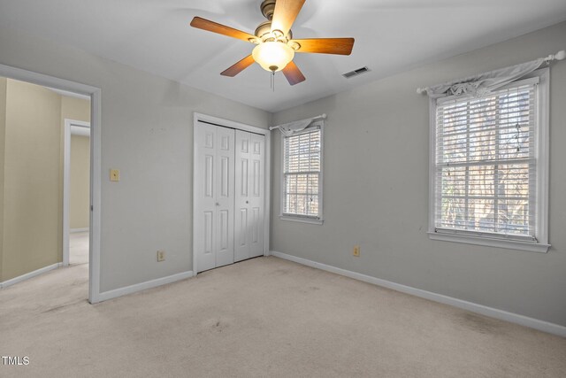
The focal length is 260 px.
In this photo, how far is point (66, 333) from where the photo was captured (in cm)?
207

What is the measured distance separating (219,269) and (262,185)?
150 centimetres

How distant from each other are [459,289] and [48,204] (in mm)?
5016

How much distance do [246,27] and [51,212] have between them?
3536mm

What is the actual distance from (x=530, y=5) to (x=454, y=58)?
723 mm

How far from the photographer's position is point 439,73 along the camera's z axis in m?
2.75

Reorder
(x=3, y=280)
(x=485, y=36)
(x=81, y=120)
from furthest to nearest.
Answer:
(x=81, y=120), (x=3, y=280), (x=485, y=36)

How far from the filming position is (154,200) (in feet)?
10.2

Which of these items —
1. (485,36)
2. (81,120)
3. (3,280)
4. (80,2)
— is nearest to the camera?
(80,2)

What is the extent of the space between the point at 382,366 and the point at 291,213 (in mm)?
2669

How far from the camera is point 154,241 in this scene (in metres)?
3.10

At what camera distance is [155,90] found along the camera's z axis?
311cm

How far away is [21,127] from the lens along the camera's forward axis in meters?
3.17

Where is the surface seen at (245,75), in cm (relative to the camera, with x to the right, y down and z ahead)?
(-45, -135, 313)

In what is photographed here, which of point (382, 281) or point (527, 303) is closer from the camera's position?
point (527, 303)

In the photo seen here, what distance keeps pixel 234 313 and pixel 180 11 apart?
8.40ft

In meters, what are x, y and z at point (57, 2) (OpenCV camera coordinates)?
(-1.66, -1.37, 1.93)

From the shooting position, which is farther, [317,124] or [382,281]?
[317,124]

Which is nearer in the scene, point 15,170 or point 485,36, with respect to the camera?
point 485,36

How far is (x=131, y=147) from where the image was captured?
2.92 meters

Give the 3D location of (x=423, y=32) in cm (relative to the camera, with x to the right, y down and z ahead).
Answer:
(121, -135, 227)

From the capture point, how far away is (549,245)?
2.15m

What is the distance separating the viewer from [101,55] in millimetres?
2676
